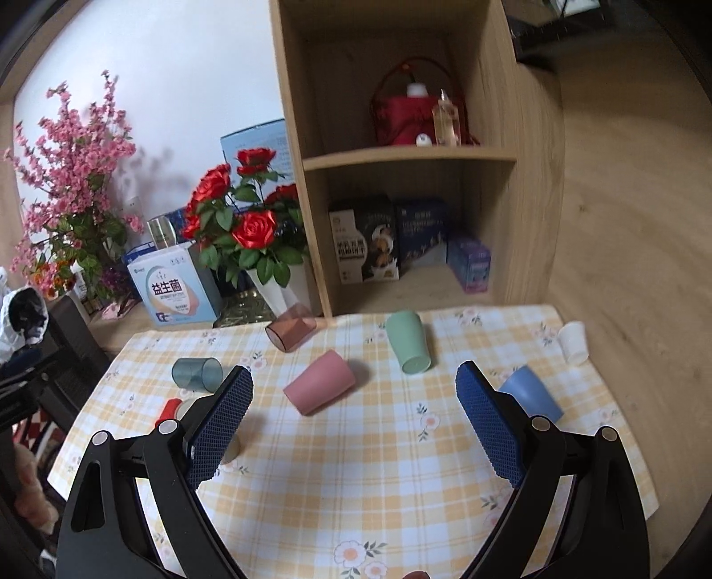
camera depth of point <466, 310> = 59.5 centimeters.
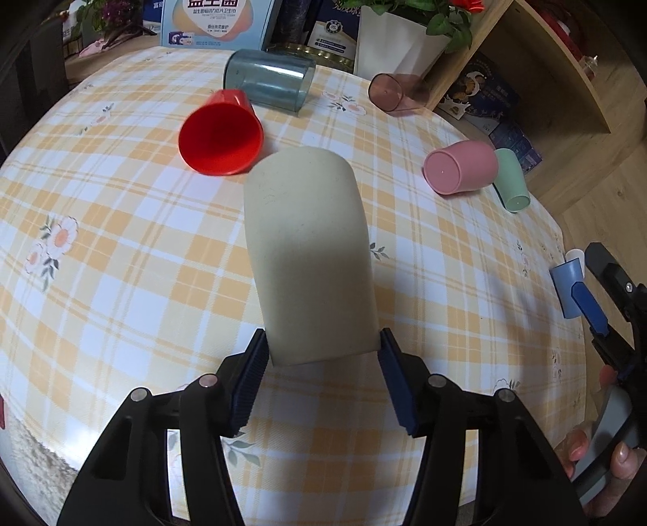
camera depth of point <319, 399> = 13.8 centimeters.
